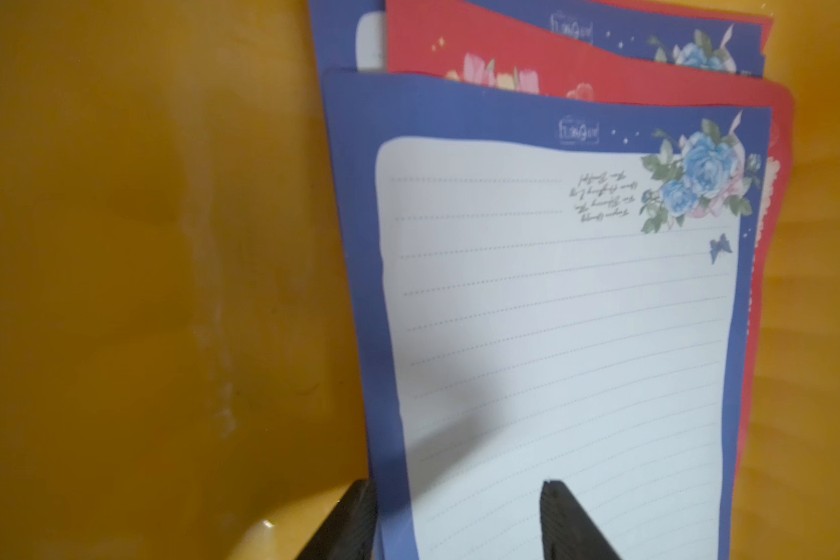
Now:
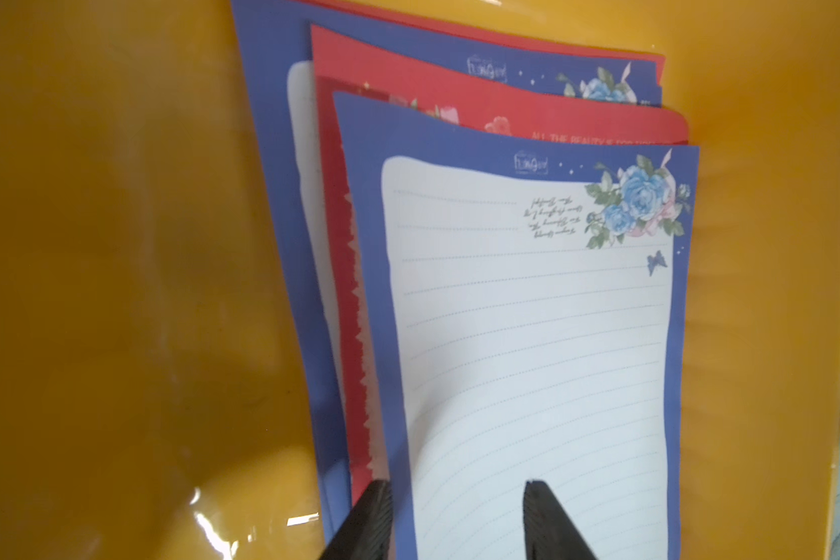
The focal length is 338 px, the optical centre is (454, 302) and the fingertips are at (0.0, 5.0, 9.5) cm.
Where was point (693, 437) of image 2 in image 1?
[762, 456]
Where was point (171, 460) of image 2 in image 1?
[221, 451]
